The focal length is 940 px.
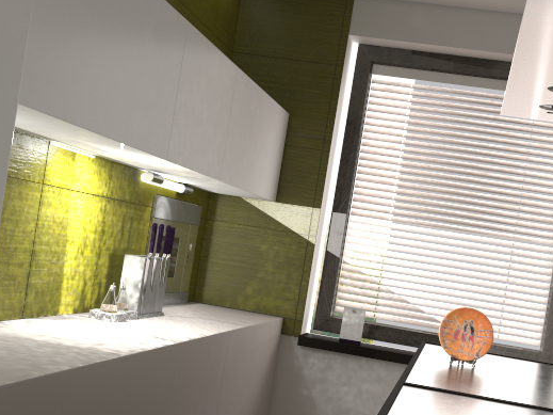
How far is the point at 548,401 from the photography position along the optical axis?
2.48 metres

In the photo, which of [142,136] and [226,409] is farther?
[226,409]

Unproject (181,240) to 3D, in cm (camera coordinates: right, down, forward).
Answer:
(-43, 15, 429)

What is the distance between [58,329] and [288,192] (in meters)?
2.01

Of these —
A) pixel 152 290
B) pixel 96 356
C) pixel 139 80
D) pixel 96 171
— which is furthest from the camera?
pixel 152 290

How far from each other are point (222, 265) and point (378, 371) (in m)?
0.92

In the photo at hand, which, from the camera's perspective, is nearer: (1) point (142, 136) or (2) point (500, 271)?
(1) point (142, 136)

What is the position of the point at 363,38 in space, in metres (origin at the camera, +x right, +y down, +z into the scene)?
(0.42, -0.81, 4.64)

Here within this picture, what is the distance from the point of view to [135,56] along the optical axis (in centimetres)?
257

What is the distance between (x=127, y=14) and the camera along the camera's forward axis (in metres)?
2.47

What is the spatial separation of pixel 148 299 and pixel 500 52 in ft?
6.83

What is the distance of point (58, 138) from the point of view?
2.74 m

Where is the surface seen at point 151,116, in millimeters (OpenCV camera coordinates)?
(-358, -259, 2752)

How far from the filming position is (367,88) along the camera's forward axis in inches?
186

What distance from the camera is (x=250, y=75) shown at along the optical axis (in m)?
4.68

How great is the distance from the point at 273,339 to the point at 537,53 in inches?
94.1

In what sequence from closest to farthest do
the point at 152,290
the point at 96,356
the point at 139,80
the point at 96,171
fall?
the point at 96,356 → the point at 139,80 → the point at 96,171 → the point at 152,290

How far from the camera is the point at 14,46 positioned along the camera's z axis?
5.43 feet

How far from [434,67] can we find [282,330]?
58.3 inches

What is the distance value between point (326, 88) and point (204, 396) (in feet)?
6.16

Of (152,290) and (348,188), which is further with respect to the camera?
(348,188)

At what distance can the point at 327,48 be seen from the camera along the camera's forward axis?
4.62 meters

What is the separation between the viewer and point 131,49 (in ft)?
8.30
